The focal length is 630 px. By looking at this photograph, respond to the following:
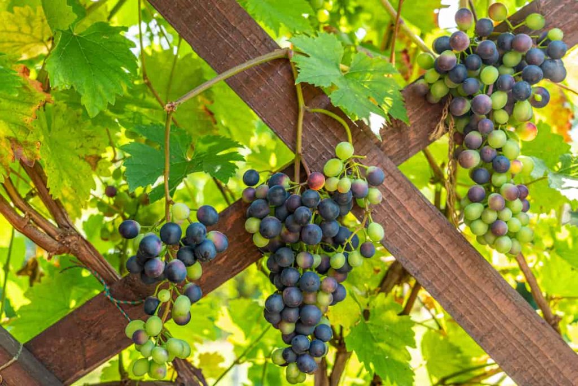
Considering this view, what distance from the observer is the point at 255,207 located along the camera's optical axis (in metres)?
0.85

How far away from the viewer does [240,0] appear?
43.6 inches

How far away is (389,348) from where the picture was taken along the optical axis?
1.09 m

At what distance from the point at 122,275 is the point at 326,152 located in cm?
54

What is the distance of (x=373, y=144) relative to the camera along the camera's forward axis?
0.94 m

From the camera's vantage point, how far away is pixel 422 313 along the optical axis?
469 cm

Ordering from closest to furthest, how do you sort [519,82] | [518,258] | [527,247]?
[519,82] < [518,258] < [527,247]

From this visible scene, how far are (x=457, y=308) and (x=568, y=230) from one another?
0.31 metres

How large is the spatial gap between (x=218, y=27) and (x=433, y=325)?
150 cm

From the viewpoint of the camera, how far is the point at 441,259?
960 mm

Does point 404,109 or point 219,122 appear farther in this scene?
point 219,122

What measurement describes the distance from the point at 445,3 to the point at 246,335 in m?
0.85

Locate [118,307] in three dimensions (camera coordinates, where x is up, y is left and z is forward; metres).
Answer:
(-0.17, 0.25, 0.94)

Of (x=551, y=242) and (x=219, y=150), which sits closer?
(x=219, y=150)

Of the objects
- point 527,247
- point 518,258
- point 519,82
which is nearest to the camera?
point 519,82

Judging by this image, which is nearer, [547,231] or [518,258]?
[518,258]

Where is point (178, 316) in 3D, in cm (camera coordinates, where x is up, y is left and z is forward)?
(-16, 14, 81)

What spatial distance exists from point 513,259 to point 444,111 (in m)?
0.52

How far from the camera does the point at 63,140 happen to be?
101cm

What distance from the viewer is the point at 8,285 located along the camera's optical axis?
143cm

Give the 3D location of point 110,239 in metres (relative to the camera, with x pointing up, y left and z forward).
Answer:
(-0.10, 0.37, 1.31)

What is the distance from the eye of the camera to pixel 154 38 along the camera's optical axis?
5.00 feet

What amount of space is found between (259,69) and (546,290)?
72 cm
